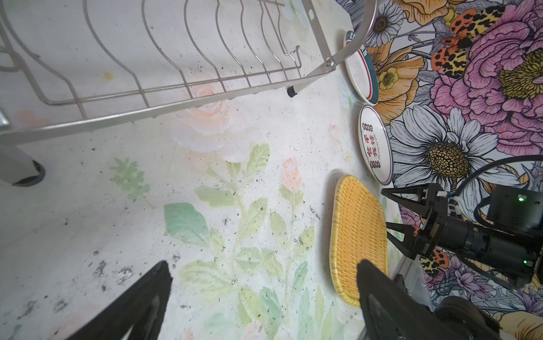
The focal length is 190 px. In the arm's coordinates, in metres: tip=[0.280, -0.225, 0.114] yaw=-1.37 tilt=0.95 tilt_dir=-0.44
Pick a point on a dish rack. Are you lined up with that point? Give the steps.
Dish rack: pixel (176, 73)
Where the gripper would land, going straight down: (190, 245)
Gap right in the picture: about -0.029 m
Gap up in the picture: about 0.160 m
Picture right, in the arm's axes = (cos(yaw), sin(yaw)) = (cos(-1.37), sin(-1.37)) = (0.199, -0.980)
Picture up, in the arm's axes = (-sin(yaw), cos(yaw)) = (0.980, 0.199)
Move = gap right * picture right + gap up * picture up = -0.029 * (0.199, -0.980) + 0.160 * (0.980, 0.199) = (0.151, 0.060) m
Target = tip + move = (0.280, -0.225) + (0.151, 0.060) = (0.431, -0.165) m
Distance to move = sqrt(0.151^2 + 0.060^2) = 0.162 m
Lined up (within 0.02 m)? 0.162 >= 0.02, so no
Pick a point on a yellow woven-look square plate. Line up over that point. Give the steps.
Yellow woven-look square plate: pixel (358, 235)
Where the gripper would land, going straight down: (190, 245)
Gap right in the picture: about 0.294 m
Gap up in the picture: about -0.009 m (measured in the arm's xy plane; from this camera angle, the point appears above the landing spot)
Picture right, in the arm's axes = (cos(yaw), sin(yaw)) = (cos(-1.37), sin(-1.37)) = (0.199, -0.980)
Picture up, in the arm's axes = (-sin(yaw), cos(yaw)) = (0.980, 0.199)
Move = gap right * picture right + gap up * picture up = 0.294 * (0.199, -0.980) + (-0.009) * (0.980, 0.199) = (0.050, -0.290) m
Target = tip + move = (0.280, -0.225) + (0.050, -0.290) = (0.330, -0.515) m
Distance to move = sqrt(0.050^2 + (-0.290)^2) = 0.294 m
Lined up already (within 0.02 m)? 0.294 >= 0.02, so no
